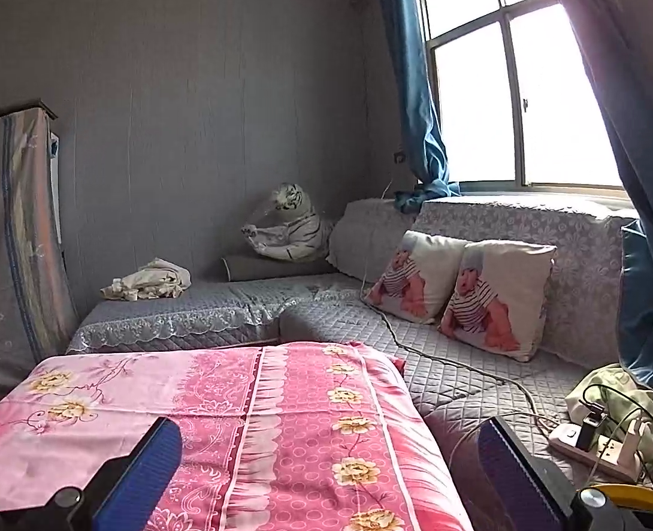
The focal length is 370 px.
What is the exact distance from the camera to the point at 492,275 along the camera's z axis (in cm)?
112.2

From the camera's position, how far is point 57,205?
1.953 meters

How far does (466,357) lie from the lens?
998 mm

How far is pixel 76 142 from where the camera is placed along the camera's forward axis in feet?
6.480

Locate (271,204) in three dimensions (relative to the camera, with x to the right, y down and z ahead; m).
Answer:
(-0.343, -0.387, 2.290)

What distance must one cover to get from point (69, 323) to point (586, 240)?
2501mm

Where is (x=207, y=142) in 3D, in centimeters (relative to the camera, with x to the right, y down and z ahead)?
(-81.0, -86.6, 235.8)

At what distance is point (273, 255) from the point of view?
92.06 inches

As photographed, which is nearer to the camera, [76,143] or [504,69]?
[504,69]

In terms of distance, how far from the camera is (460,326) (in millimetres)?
1156

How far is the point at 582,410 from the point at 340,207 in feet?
7.785

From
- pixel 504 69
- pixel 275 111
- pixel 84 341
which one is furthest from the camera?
pixel 275 111

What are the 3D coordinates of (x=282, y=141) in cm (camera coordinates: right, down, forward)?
(-31.7, -90.9, 256.6)

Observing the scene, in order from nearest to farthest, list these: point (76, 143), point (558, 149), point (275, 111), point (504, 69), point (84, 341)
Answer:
point (84, 341) → point (558, 149) → point (504, 69) → point (76, 143) → point (275, 111)

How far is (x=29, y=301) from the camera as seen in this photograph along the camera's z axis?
1.524m

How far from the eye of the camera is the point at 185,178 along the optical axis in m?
2.329

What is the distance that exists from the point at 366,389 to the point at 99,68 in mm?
2710

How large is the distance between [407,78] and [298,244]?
1.267 meters

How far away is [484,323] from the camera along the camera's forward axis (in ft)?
3.530

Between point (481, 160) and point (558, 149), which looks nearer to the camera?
point (558, 149)

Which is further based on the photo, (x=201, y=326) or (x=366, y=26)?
(x=366, y=26)

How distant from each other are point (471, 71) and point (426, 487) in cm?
231.4

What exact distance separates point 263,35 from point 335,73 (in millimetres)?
650
